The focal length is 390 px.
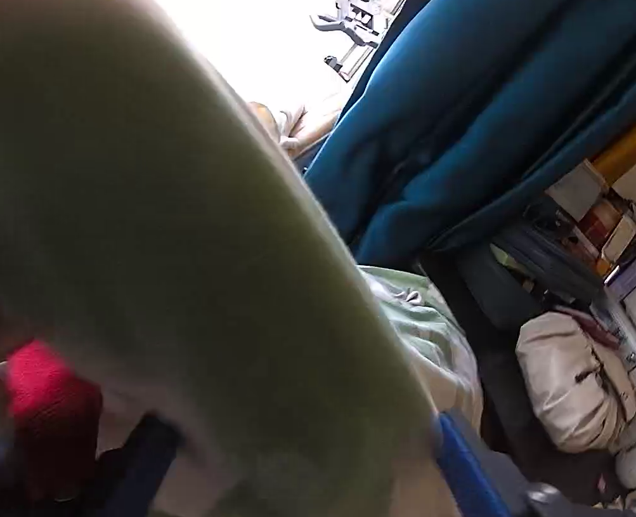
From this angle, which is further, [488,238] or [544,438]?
[488,238]

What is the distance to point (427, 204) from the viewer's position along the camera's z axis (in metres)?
0.523

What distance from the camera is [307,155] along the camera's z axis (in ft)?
2.169

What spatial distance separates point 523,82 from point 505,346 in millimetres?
362

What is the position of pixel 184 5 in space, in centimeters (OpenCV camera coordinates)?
(-57.0, -115.5, 140.9)

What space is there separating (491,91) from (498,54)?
5.3cm

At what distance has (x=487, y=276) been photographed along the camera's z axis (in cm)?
55.1

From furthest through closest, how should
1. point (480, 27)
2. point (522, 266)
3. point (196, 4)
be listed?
1. point (196, 4)
2. point (522, 266)
3. point (480, 27)

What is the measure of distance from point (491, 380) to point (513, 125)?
32.0cm

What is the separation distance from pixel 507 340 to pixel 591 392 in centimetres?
16.6

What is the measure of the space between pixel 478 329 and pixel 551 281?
137mm

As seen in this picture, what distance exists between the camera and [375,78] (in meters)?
0.447

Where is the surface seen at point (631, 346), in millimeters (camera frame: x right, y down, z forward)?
(566, 134, 519)

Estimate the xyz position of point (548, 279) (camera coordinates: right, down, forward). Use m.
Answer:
(0.338, 0.022, 0.502)

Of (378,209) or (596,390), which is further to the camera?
(378,209)

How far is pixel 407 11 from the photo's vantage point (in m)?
0.402

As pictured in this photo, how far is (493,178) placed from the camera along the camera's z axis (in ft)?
1.582

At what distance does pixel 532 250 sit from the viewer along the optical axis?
0.505 meters

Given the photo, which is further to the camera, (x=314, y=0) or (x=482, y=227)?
(x=314, y=0)

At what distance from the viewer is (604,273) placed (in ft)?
1.982

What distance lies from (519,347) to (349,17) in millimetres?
1306

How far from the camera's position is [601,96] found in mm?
382

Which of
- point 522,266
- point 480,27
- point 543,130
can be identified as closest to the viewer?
point 480,27
